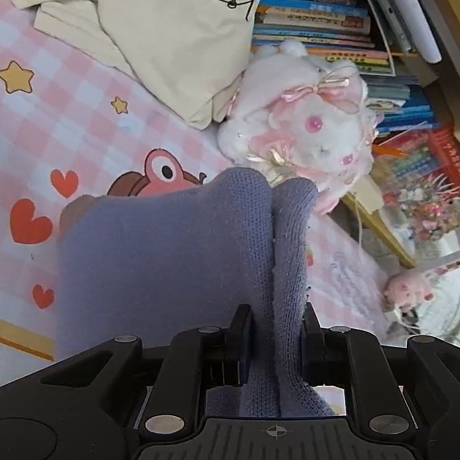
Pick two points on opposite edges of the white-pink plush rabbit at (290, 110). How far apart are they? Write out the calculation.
Actual size ≈ 17.8 cm
Endpoints: (240, 81), (372, 159)
Apparent size = √((372 - 240)² + (159 - 81)²) = 153 px
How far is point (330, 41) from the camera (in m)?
0.48
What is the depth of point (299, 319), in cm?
12.0
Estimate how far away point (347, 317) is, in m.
0.54
